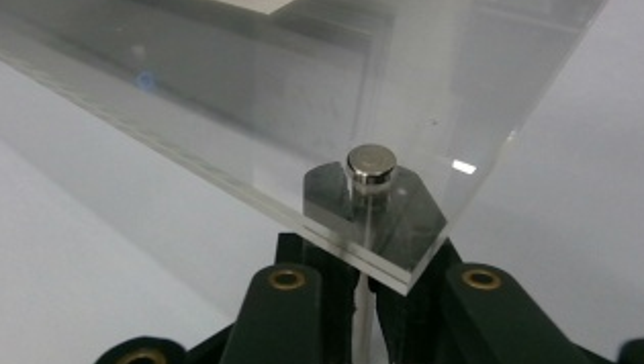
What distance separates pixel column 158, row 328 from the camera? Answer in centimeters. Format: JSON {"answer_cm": 13.1}
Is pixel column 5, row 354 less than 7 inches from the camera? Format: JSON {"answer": true}
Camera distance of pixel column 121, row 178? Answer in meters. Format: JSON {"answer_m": 0.168}
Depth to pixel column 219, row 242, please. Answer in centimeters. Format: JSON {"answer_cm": 14.4}
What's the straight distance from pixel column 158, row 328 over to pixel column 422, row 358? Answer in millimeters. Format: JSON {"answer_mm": 86}
